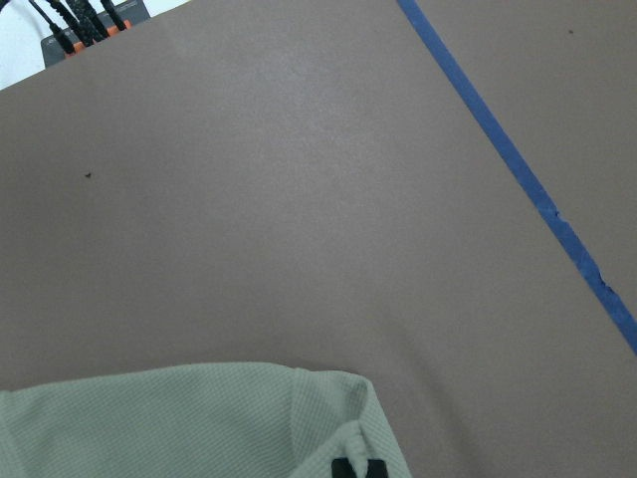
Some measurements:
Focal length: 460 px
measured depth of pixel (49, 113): 28 cm
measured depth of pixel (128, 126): 27 cm
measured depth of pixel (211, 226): 26 cm
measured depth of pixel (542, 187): 25 cm
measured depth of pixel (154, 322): 24 cm
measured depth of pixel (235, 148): 27 cm
